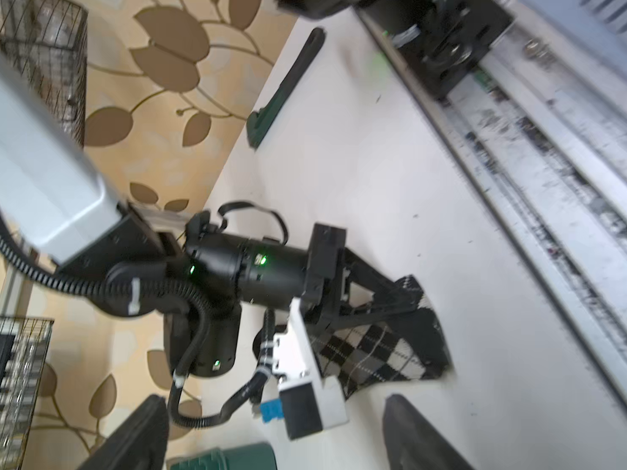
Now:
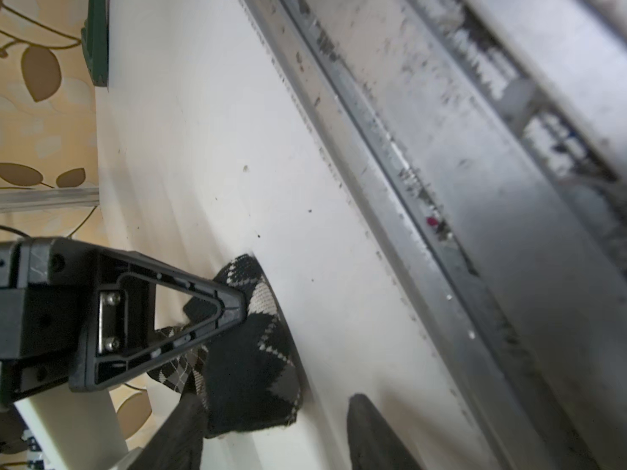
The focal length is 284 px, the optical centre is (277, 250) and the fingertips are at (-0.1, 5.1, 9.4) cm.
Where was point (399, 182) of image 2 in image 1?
[533, 231]
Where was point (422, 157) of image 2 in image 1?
[552, 220]
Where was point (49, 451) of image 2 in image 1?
[304, 347]
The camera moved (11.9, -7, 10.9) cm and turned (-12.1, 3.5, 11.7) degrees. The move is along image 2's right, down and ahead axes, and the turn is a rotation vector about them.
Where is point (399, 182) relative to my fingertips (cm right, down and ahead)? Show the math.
Match in image 1: (533, 231)
Lens distortion: small
Corrected for the turn = (533, 231) rotated by (12.1, -3.5, -11.7) degrees = (501, 121)
Disparity in x = 501 - 399 = 102 px
Pixels from centre = 501 - 277 = 224 px
Depth = (focal length · move right - pixels from centre · move ahead) / disparity = (284 · 11.9 - 224 · 10.9) / 102 = (3379.6 - 2441.6) / 102 = 938 / 102 = 9.2 cm
Right of the camera = (x - centre x) · depth / focal length = (399 - 277) · 9.2 / 284 = 4.0 cm
Down from the camera = (y - centre y) · depth / focal length = (182 - 250) · 9.2 / 284 = -2.2 cm
Offset = (right, down, depth) - fingertips = (4.0, -2.2, 9.2) - (-0.1, 5.1, 9.4) = (4.1, -7.3, -0.2) cm
Between the fingers? no
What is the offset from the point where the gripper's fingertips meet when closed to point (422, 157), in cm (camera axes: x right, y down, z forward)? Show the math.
Match in image 1: (552, 220)
Lens distortion: small
Corrected for the turn = (552, 220) rotated by (12.1, -3.5, -11.7) degrees = (519, 106)
Disparity in x = 519 - 422 = 97 px
Pixels from centre = 519 - 277 = 242 px
Depth = (focal length · move right - pixels from centre · move ahead) / disparity = (284 · 11.9 - 242 · 10.9) / 97 = (3379.6 - 2637.8) / 97 = 741.8 / 97 = 7.6 cm
Right of the camera ≈ 3.9 cm
Down from the camera ≈ -2.3 cm
Offset = (right, down, depth) - fingertips = (3.9, -2.3, 7.6) - (-0.1, 5.1, 9.4) = (4.0, -7.4, -1.8) cm
Between the fingers? no
